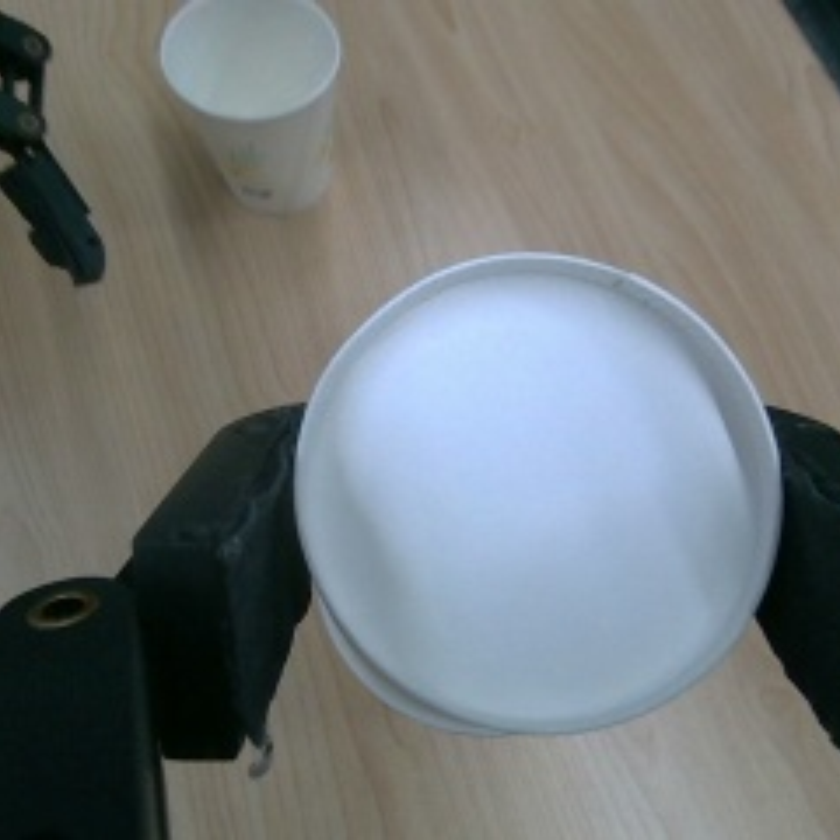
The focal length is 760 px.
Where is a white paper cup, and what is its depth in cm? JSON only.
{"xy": [537, 491], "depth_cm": 8.7}
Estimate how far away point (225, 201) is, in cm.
38.0
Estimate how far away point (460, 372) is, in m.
0.089
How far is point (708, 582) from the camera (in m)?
0.084
